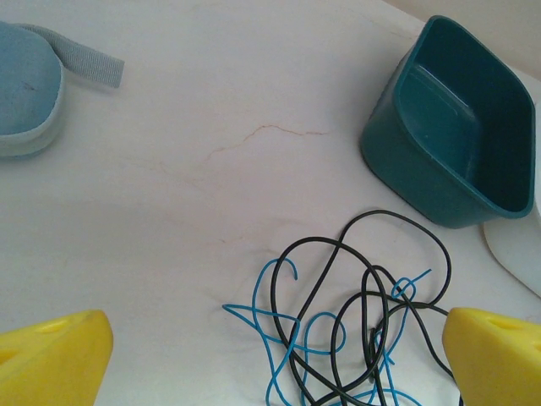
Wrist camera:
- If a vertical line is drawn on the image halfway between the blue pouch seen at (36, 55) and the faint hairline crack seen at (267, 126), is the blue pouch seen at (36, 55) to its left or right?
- left
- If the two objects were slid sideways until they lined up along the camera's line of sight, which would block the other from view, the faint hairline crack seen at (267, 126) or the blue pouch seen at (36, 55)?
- the blue pouch
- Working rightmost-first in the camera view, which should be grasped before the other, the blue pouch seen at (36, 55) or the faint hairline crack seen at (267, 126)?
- the faint hairline crack
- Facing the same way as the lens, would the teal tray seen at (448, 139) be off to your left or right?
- right
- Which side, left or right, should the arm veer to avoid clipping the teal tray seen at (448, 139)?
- left
